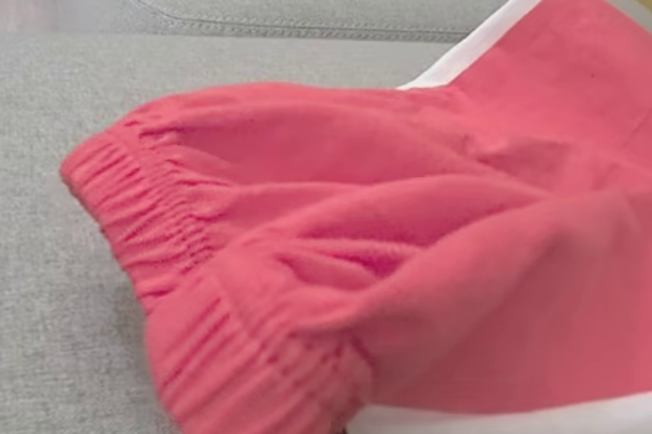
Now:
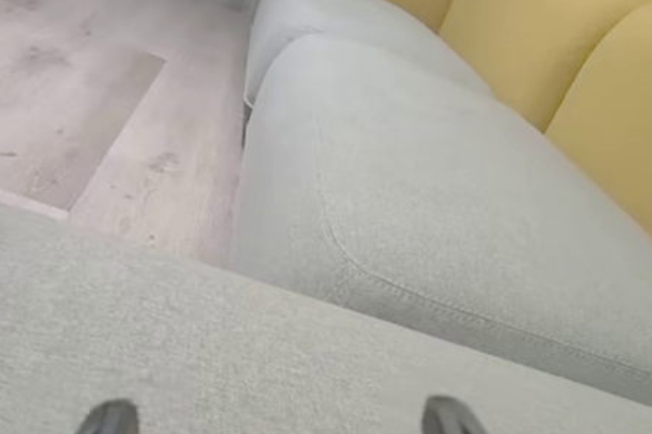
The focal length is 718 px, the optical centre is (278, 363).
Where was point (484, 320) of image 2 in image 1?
[317, 28]
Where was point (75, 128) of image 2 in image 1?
out of view
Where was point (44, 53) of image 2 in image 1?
out of view
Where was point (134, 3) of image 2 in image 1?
out of view
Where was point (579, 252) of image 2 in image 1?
out of view
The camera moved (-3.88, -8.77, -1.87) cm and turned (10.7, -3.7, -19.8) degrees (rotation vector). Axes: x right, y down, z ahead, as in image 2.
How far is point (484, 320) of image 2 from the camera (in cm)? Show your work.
Match in image 1: (317, 28)
Lens distortion: small
With the camera's turn undone = (317, 28) rotated by (-10.7, 3.7, 19.8) degrees = (443, 213)
Disparity in y = 213 - 320 = -107 px
Pixels from centre = 213 - 363 = -150 px
Depth = (focal length * move down - pixels from centre * move ahead) / disparity = (718 * (-8.77) - (-150) * (-1.87)) / (-107) = (-6296.86 - 280.5) / (-107) = -6577.36 / (-107) = 61.5 cm
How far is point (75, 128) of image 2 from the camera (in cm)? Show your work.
Match in image 1: out of view, so can't triangulate
Estimated depth ≈ 150.6 cm
